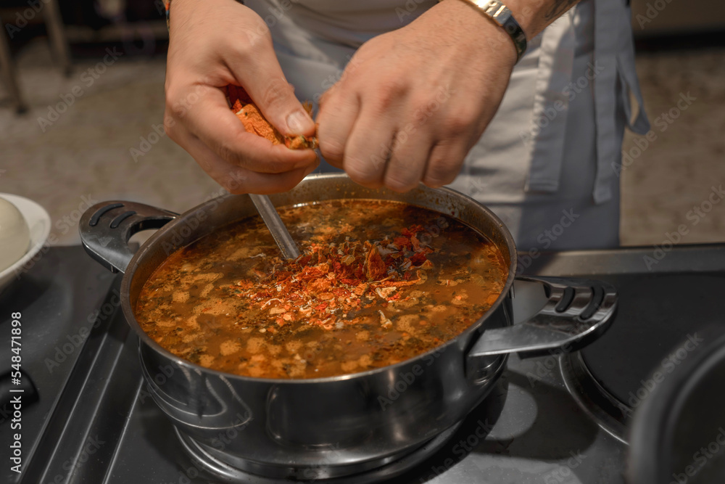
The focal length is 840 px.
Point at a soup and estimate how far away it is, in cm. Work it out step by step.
Position in the image: (323, 289)
Edges: (138, 316), (506, 266)
Size in the image = sqrt((506 - 138)**2 + (316 - 266)**2) = 371 px
Actual size ~ 25.7 cm
Depth = focal length * actual size / size in the image = 840 * 25.7 / 371 = 58.2 cm
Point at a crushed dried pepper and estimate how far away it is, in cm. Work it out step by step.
Position in the image: (262, 122)
Edges: (225, 93), (314, 149)
Size in the image = sqrt((314 - 225)**2 + (149 - 93)**2) = 105 px
Actual size ~ 7.1 cm
Depth = focal length * actual size / size in the image = 840 * 7.1 / 105 = 56.8 cm
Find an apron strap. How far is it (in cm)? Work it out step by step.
Position in the image: (551, 104)
Edges: (541, 190), (561, 16)
Size in the image = sqrt((561 - 541)**2 + (190 - 16)**2) = 175 px
Actual size ~ 15.3 cm
Depth = focal length * actual size / size in the image = 840 * 15.3 / 175 = 73.4 cm
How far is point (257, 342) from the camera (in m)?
0.538
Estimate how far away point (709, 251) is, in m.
0.640
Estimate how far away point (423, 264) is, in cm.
60.2
